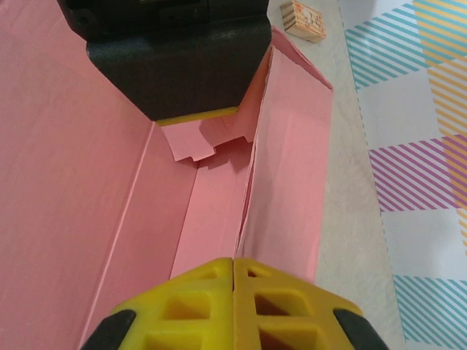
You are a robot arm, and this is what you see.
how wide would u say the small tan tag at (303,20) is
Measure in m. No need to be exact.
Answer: about 0.03 m
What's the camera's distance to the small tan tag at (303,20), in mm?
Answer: about 319 mm
